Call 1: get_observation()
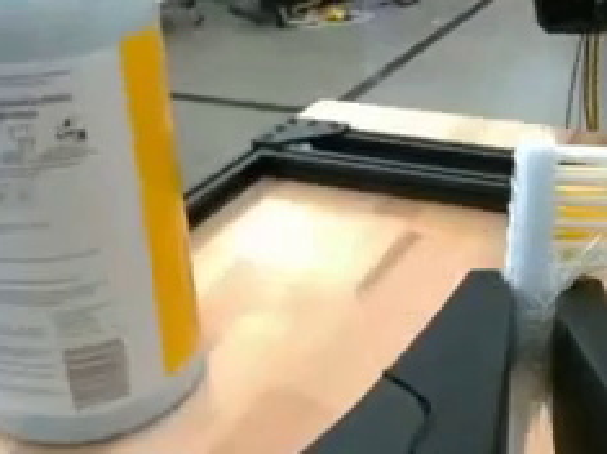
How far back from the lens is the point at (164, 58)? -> 1.3 ft
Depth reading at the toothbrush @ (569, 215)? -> 0.3 ft
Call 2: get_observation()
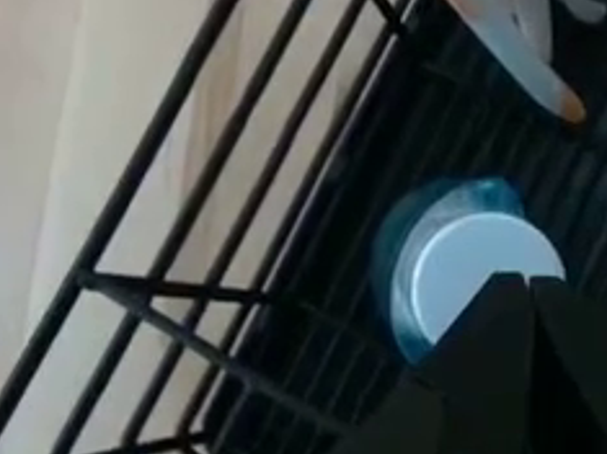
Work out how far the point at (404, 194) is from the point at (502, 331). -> 0.4 ft
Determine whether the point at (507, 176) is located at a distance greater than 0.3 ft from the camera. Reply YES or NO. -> YES
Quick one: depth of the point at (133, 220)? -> 0.8 ft
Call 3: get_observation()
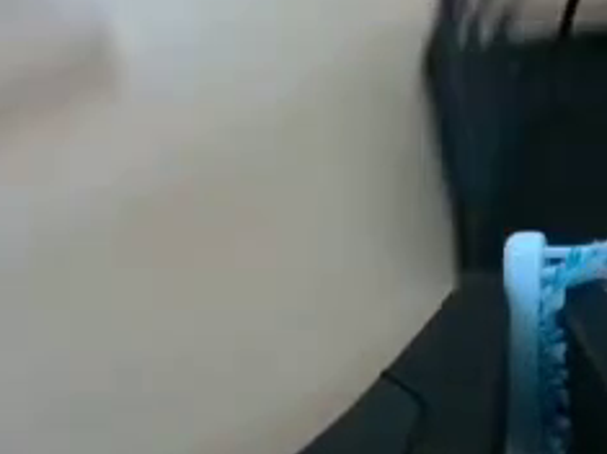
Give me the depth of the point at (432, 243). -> 0.7 ft
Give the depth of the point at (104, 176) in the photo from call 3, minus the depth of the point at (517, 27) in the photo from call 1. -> -12.1 ft
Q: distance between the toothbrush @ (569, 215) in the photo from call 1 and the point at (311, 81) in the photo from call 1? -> 11.2 ft
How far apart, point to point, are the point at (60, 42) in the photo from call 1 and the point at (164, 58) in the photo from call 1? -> 0.2 ft
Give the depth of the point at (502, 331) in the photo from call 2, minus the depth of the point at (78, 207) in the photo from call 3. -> -0.5 ft
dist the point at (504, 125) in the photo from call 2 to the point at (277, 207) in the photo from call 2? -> 0.2 ft
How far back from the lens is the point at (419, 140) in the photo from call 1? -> 2.2 ft
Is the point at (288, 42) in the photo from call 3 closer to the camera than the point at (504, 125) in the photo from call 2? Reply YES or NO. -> NO
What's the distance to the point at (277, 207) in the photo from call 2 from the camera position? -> 0.8 ft
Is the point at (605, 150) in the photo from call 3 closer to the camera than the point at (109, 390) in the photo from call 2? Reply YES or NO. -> YES
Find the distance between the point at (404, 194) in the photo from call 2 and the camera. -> 0.7 ft
